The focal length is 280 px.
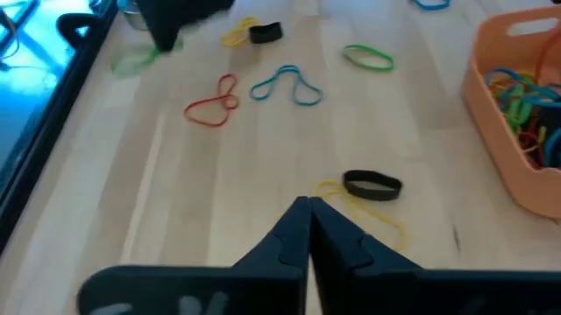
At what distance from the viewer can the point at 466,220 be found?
0.262 metres

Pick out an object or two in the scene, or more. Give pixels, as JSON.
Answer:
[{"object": "black band", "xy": [372, 184]}]

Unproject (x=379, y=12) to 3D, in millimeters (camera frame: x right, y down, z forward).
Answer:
(150, -229, 436)

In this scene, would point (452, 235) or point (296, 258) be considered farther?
point (452, 235)

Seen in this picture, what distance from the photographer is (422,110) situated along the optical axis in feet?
1.089

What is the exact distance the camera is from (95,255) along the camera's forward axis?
0.980 feet

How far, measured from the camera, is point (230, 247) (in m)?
0.282

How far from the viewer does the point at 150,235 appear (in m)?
0.302

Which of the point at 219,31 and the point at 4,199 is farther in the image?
the point at 219,31

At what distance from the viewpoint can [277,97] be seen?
1.233 feet

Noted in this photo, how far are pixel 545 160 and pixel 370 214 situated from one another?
16.7 centimetres

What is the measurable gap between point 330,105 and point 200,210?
7.83 inches

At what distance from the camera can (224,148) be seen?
1.135 ft

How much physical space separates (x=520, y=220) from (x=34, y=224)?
1.683ft

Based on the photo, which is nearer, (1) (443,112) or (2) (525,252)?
(2) (525,252)

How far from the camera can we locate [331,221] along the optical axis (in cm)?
8.3

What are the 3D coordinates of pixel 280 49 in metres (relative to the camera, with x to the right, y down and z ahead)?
(-0.003, -0.167, 0.426)

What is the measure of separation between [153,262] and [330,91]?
0.285 meters
